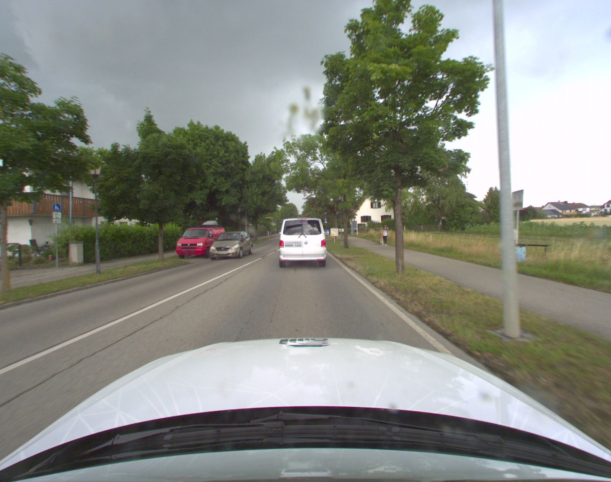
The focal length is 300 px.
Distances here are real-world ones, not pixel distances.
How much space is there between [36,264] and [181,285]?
39.6 ft

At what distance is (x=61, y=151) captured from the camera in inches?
323

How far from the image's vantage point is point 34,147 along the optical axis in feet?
24.2

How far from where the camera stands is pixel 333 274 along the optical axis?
10.0 metres

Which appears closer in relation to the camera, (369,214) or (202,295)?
(202,295)

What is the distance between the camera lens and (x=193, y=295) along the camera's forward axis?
7259mm

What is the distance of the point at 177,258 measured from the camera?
18.2m

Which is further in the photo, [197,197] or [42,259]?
[197,197]

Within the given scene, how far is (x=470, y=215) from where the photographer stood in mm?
48651

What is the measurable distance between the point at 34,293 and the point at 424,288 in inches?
399

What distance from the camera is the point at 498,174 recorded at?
4111mm

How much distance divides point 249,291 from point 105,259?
13.1 metres

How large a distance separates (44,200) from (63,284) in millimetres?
2691

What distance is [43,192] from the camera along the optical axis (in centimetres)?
894

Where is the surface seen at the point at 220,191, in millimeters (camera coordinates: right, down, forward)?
(-9103, -5220, 31584)

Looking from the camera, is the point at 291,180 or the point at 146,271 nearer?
the point at 146,271

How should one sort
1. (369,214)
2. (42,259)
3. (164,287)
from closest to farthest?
(164,287) < (42,259) < (369,214)

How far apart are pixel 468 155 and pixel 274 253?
42910 mm

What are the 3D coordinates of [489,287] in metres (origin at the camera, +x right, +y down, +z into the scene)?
(4.53, 1.13, 7.55)

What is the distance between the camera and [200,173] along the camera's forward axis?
15.1 metres

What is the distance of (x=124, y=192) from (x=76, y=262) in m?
4.90

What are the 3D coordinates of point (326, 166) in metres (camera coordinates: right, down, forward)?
(1.25, -4.53, 18.09)

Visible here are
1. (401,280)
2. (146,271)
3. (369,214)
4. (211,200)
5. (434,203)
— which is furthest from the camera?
(369,214)
